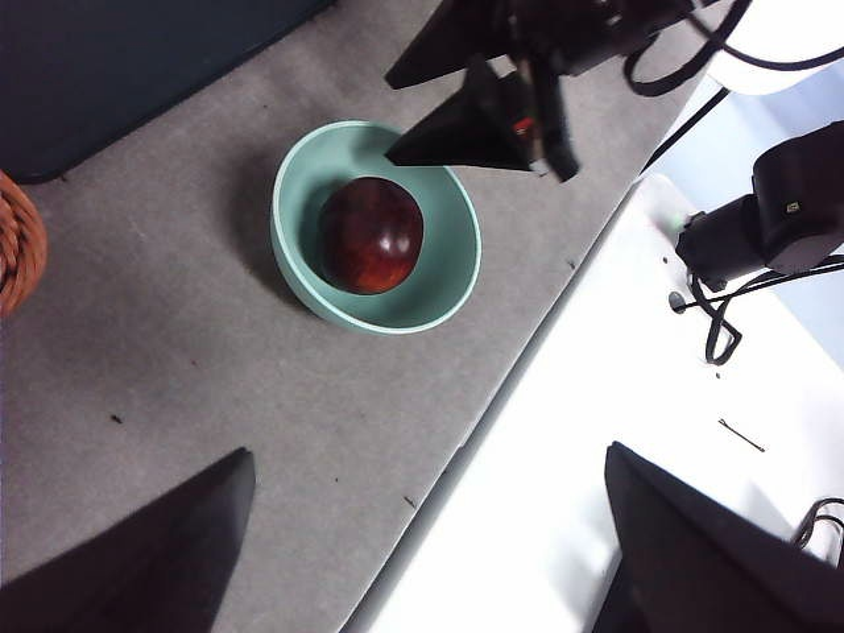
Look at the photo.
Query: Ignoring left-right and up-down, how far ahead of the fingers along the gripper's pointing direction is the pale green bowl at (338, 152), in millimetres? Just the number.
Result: 246
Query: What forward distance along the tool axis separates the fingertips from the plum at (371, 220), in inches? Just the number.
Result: 8.0
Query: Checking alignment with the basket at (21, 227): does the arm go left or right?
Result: left
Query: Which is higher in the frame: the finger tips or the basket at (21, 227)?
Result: the basket at (21, 227)
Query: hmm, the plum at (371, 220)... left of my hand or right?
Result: left
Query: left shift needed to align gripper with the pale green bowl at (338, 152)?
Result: yes
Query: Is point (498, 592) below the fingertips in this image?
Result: yes
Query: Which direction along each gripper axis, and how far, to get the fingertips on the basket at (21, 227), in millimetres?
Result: 158 left / 23 up / 123 forward
